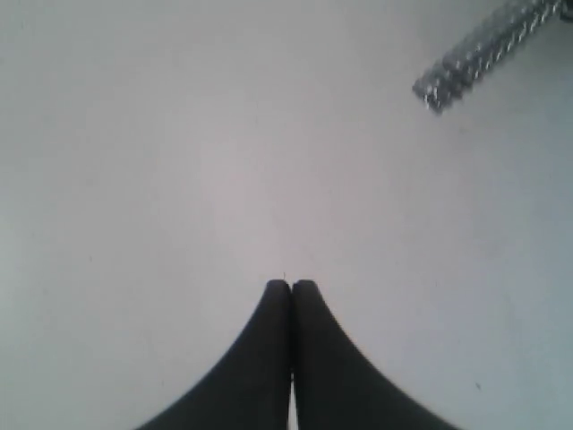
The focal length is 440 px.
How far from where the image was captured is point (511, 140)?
0.927ft

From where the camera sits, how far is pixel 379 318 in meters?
0.313

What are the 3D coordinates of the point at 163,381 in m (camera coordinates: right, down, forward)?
(-0.096, 0.147, 0.351)

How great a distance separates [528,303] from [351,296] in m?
0.115

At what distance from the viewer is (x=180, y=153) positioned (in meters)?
0.324

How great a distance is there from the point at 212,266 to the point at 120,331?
0.096 m

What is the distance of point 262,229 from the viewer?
1.051 ft

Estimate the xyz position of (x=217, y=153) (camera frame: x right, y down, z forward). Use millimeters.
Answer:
(-49, -30, 319)

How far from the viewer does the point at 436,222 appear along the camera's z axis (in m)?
0.298

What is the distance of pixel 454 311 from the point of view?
30.3 centimetres

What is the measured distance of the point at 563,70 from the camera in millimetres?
272

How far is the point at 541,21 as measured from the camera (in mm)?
226

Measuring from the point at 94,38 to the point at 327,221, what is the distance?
0.215 metres

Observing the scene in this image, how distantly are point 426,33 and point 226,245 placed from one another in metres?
0.199

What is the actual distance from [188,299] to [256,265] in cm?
6.1

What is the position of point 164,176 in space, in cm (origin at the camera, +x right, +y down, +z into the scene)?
(-9.0, -1.4, 32.9)

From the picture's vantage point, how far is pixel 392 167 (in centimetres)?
29.8

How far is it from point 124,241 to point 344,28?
0.734 feet
